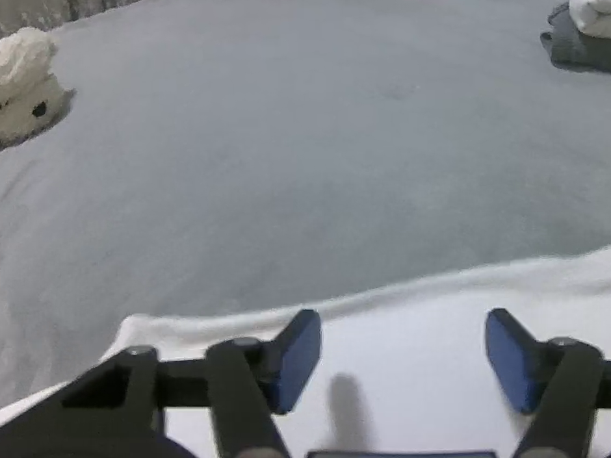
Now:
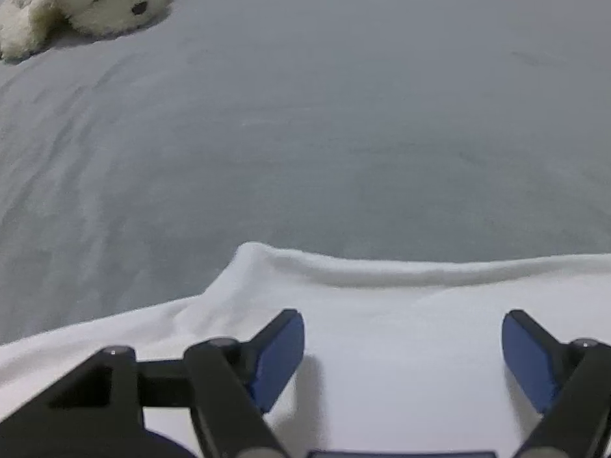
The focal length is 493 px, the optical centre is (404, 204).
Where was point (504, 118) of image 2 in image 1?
[374, 156]
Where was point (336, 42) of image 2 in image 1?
[216, 113]
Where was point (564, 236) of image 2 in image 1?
[433, 260]
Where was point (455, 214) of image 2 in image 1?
[322, 260]
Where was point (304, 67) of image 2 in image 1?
[186, 144]
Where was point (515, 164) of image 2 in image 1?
[384, 199]
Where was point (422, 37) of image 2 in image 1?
[298, 91]
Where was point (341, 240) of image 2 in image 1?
[214, 304]
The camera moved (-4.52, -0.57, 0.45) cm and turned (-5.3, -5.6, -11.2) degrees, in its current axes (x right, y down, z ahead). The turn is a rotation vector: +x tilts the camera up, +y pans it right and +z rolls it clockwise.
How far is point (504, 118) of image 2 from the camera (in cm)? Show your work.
In image 1: (374, 156)
Lens distortion: small
Without the rotation = (374, 156) rotated by (5.3, 5.6, 11.2) degrees = (436, 109)
Shift in x = 436 - 504 = -68 px
Pixels from centre = 436 - 404 = 32 px
Depth = (focal length · move right - pixels from centre · move ahead) / shift = (493 · (-4.52) - 32 · 0.45) / (-68) = (-2228.36 - 14.4) / (-68) = -2242.76 / (-68) = 33.0 cm
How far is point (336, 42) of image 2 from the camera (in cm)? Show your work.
In image 1: (216, 113)
Lens distortion: too large to triangulate
Estimated depth ≈ 41.0 cm
